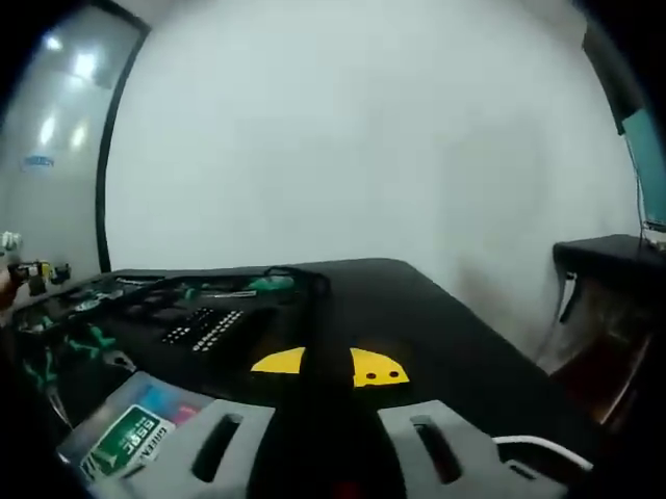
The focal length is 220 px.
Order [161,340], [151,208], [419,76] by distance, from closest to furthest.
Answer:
1. [161,340]
2. [419,76]
3. [151,208]

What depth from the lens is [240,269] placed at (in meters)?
0.555

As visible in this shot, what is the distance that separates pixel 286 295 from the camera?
0.217 m

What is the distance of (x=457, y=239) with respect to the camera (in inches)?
21.69

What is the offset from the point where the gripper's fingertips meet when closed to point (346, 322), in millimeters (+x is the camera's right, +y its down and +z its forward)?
(1, 0, 32)

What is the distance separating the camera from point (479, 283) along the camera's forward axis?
566 mm

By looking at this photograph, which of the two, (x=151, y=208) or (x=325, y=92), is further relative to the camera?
(x=151, y=208)

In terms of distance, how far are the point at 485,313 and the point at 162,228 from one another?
3.719ft

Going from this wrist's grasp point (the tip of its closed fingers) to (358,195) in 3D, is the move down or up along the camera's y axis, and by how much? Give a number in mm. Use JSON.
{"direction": "up", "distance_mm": 192}

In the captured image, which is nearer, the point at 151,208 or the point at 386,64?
the point at 386,64

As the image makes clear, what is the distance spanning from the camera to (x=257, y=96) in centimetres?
51.3

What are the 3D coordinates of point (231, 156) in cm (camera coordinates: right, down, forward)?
(-28.4, -26.8, 54.8)

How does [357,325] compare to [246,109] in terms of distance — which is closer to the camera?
[357,325]

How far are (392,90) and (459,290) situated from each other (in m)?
0.620

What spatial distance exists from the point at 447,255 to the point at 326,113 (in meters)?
0.517

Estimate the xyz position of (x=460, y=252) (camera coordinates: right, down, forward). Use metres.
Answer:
(0.375, 0.008, 0.556)

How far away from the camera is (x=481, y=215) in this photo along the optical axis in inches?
21.01

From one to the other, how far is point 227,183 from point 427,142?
0.572 metres

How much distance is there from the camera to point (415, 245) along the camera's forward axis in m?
0.562

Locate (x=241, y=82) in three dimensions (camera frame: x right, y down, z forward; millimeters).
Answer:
(-279, -528, 505)

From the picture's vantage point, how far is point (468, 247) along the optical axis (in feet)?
1.811

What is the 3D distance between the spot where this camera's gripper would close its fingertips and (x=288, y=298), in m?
0.098

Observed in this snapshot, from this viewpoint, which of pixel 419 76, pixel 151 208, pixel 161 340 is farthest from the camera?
pixel 151 208

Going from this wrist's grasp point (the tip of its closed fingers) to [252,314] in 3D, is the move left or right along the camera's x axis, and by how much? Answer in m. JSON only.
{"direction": "left", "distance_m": 0.078}

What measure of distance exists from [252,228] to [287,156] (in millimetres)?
218

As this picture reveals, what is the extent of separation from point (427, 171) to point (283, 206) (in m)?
0.398

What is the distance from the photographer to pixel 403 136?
0.514 m
